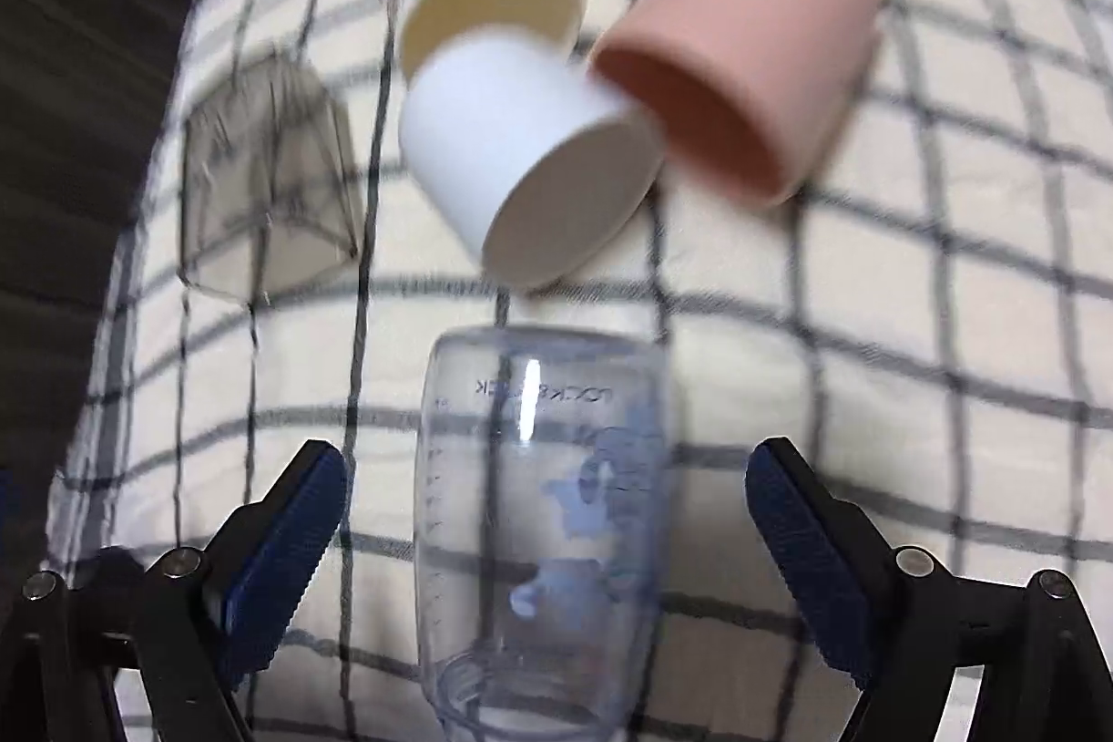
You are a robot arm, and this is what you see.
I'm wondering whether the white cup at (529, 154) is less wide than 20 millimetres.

No.

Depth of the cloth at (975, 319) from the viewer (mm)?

153 millimetres.

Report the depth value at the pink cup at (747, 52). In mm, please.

124 millimetres.

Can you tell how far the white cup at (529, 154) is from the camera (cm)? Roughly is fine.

14 centimetres.

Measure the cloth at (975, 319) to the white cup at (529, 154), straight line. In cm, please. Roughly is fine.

16 centimetres.

